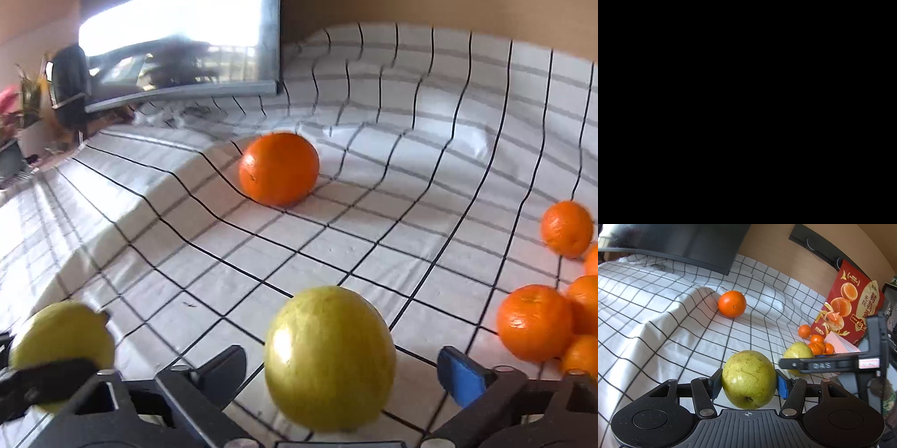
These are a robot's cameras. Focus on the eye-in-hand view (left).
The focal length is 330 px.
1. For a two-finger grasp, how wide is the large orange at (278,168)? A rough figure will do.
7 cm, roughly.
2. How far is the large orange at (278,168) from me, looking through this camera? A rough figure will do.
27 cm or so.
